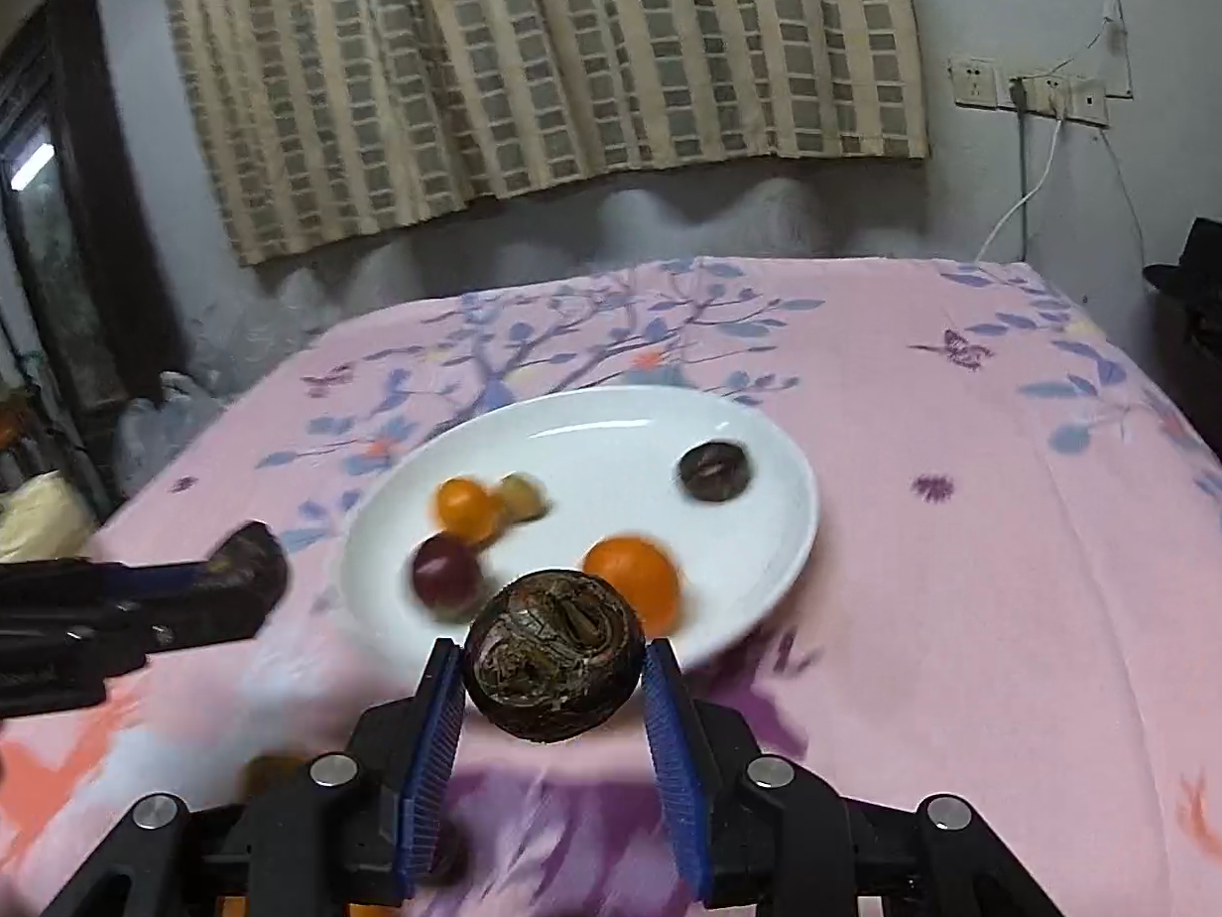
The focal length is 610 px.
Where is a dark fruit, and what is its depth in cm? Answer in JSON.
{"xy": [552, 657], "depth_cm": 10.9}
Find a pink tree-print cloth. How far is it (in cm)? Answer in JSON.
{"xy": [1043, 616], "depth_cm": 20.5}
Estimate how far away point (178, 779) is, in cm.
24.9
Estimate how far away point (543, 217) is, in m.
1.07
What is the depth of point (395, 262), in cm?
120.6
